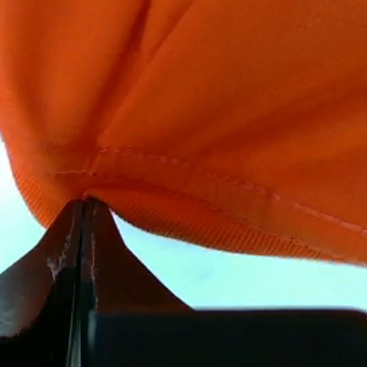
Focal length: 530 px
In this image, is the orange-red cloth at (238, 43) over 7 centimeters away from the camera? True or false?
True

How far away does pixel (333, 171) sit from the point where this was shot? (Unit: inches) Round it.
Approximately 6 inches.

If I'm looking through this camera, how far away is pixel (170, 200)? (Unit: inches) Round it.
The camera is 6 inches from pixel (170, 200).

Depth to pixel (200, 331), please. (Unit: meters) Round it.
Its depth is about 0.03 meters.

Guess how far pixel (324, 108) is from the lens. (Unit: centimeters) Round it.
I'd say 14 centimeters.

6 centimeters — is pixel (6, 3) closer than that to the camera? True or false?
False

